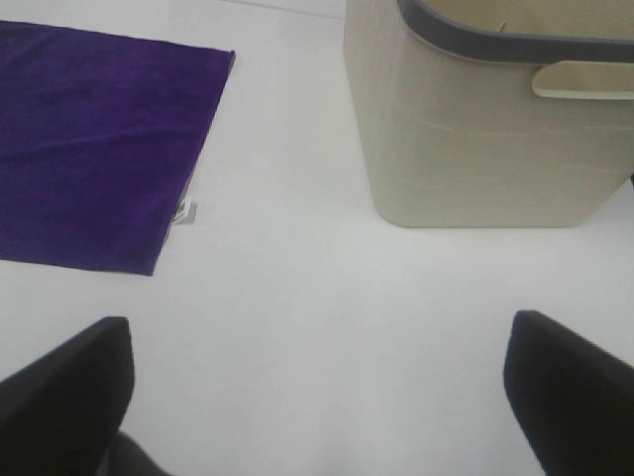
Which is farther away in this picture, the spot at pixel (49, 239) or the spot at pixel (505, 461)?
My answer is the spot at pixel (49, 239).

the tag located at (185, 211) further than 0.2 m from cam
Yep.

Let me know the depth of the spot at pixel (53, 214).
I'd estimate 0.430 m.

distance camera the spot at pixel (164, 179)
0.459 m from the camera.

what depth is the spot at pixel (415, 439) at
It's about 0.336 m away.

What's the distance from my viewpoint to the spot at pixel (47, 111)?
I'd say 0.502 m.

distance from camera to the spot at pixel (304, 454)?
0.327 m or so.

